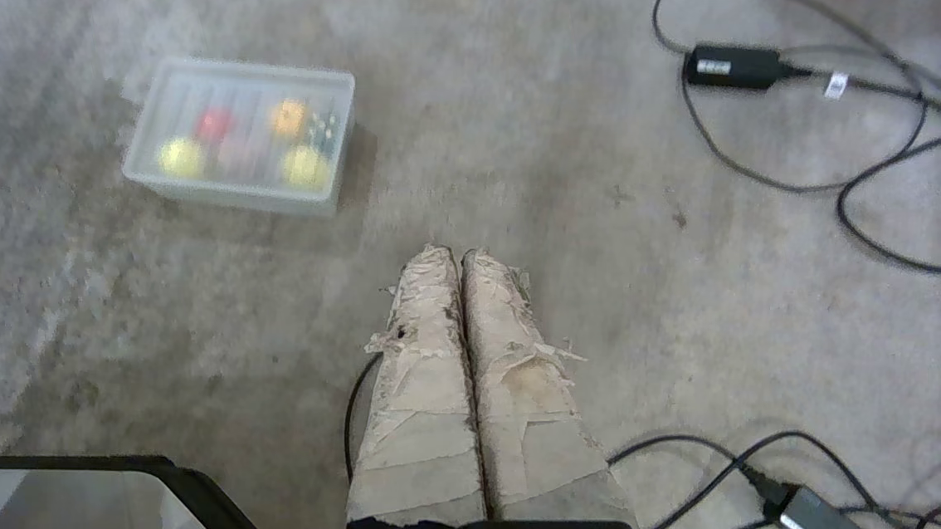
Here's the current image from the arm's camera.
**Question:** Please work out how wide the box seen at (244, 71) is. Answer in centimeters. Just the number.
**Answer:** 18.8

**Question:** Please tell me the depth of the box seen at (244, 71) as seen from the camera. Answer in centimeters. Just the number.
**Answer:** 69.9

